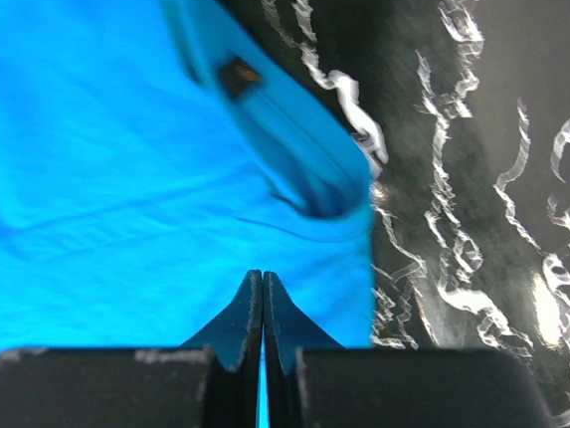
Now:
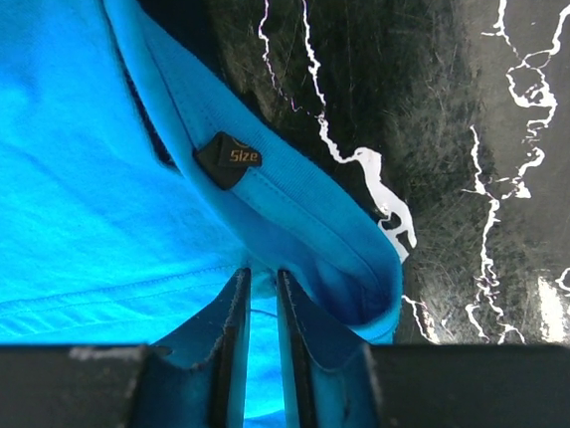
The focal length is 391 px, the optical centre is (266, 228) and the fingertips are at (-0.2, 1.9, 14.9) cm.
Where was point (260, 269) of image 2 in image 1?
[264, 181]
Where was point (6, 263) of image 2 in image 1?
[54, 181]
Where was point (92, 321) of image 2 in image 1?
[122, 236]
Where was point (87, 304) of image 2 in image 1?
[120, 219]
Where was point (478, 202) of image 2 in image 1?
[432, 122]
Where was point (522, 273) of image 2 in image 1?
[471, 185]
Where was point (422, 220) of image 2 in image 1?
[390, 138]
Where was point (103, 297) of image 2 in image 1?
[131, 213]
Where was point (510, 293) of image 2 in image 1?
[464, 204]
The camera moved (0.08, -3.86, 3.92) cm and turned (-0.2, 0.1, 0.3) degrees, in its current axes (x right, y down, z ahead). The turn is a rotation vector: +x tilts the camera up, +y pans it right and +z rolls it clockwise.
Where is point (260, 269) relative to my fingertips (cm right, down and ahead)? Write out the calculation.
Match in image 1: (264, 181)
Lens distortion: small
Corrected for the turn = (264, 181) rotated by (0.2, -0.1, -0.3) degrees = (263, 180)
Disparity in y = 180 - 269 = -89 px
Pixels from centre = 180 - 228 = -48 px
Depth = (focal length * move down - pixels from centre * move ahead) / disparity = (391 * (-3.86) - (-48) * 3.92) / (-89) = (-1509.26 - (-188.16)) / (-89) = -1321.1 / (-89) = 14.8 cm
Right of the camera = (x - centre x) * depth / focal length = (260 - 266) * 14.8 / 391 = -0.2 cm
Down from the camera = (y - centre y) * depth / focal length = (269 - 228) * 14.8 / 391 = 1.6 cm
Offset = (right, down, depth) - fingertips = (-0.2, 1.6, 14.8) - (-0.2, 1.9, 14.9) = (0.0, -0.3, -0.1) cm
Would closing now pinch that exact spot? yes
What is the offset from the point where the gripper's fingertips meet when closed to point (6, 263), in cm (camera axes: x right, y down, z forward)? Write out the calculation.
Match in image 1: (54, 181)
Lens distortion: small
Corrected for the turn = (54, 181) rotated by (0.2, -0.1, -0.3) degrees = (53, 181)
Disparity in y = 181 - 263 = -82 px
Pixels from centre = 181 - 228 = -47 px
Depth = (focal length * move down - pixels from centre * move ahead) / disparity = (391 * (-3.86) - (-47) * 3.92) / (-82) = (-1509.26 - (-184.24)) / (-82) = -1325.02 / (-82) = 16.2 cm
Right of the camera = (x - centre x) * depth / focal length = (6 - 266) * 16.2 / 391 = -10.8 cm
Down from the camera = (y - centre y) * depth / focal length = (263 - 228) * 16.2 / 391 = 1.5 cm
Offset = (right, down, depth) - fingertips = (-10.8, 1.5, 16.2) - (-0.2, 1.9, 14.9) = (-10.6, -0.4, 1.3) cm
Would closing now pinch that exact spot? no
